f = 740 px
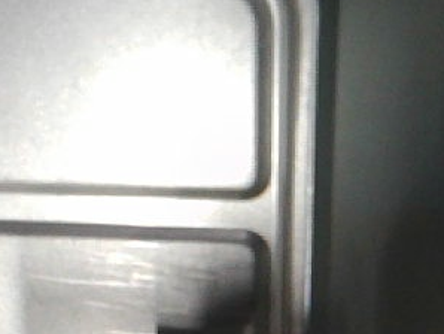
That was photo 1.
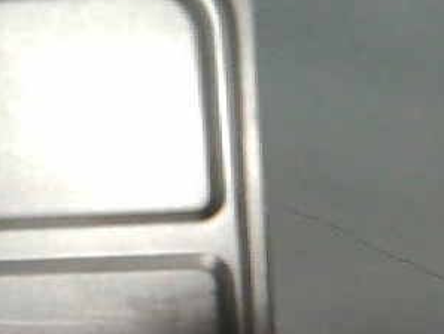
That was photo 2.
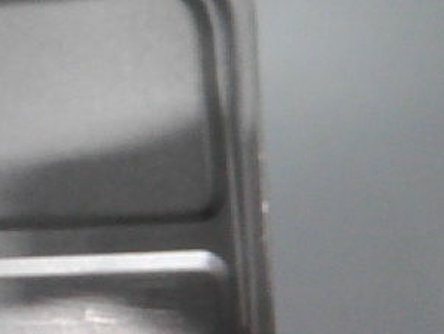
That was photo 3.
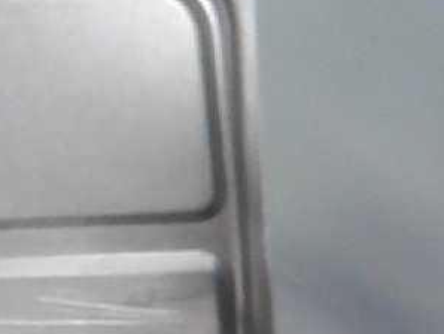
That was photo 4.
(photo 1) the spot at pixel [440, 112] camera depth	135 millimeters
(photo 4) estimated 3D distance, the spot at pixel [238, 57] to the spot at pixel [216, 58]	4 millimeters
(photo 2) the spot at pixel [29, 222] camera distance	119 millimeters
